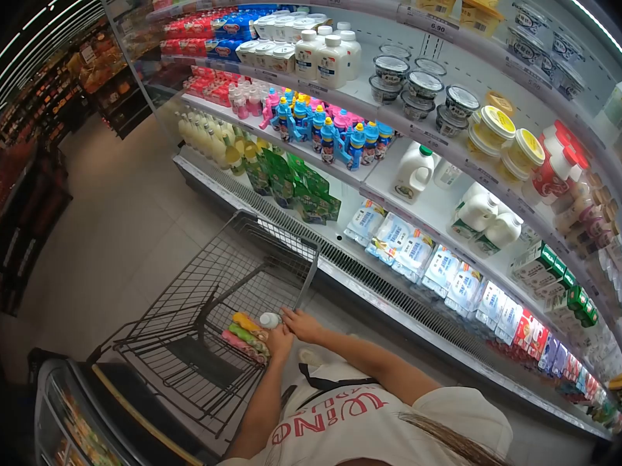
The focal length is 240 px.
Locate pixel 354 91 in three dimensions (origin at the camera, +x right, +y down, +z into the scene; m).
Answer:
(0.114, -0.379, 0.553)

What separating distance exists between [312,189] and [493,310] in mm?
941

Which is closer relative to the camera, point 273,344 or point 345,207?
point 273,344

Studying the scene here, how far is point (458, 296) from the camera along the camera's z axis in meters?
0.799

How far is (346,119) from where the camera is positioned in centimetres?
72.3

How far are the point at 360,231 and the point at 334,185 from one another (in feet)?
1.003

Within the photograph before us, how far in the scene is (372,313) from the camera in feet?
4.019

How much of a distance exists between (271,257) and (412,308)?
0.697 meters

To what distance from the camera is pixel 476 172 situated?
457 millimetres

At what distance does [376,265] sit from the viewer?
1030 millimetres

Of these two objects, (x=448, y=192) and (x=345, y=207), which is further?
(x=345, y=207)

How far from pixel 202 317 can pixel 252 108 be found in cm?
100.2

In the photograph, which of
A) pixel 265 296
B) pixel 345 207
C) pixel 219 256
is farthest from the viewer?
pixel 345 207

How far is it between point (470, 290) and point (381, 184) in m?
0.576

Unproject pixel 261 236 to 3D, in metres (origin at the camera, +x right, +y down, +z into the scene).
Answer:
(-0.220, 0.015, 1.048)

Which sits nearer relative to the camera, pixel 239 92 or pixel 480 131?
pixel 480 131

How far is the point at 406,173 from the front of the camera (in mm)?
689

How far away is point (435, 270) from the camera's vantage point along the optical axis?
0.848 meters

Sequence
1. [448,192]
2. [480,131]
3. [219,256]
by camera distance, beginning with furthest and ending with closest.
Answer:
[219,256], [448,192], [480,131]

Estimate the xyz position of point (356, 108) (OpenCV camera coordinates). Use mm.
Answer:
(118, -324, 552)

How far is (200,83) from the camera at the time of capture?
3.349 ft

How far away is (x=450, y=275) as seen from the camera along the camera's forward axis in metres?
0.834

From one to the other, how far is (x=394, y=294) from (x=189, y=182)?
61.21 inches
